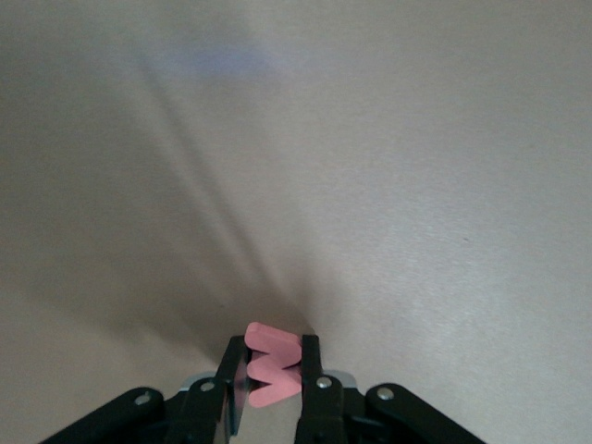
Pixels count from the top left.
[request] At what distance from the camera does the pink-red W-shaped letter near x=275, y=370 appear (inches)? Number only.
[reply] 5.9
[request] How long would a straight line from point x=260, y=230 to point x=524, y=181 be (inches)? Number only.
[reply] 4.4
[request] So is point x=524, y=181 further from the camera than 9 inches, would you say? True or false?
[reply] false
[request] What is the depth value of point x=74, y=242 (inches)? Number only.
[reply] 5.8
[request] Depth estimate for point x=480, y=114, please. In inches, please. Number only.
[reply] 5.7
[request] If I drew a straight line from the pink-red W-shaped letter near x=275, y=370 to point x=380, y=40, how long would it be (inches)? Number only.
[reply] 5.5
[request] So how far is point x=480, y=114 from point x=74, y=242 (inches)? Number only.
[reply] 6.9
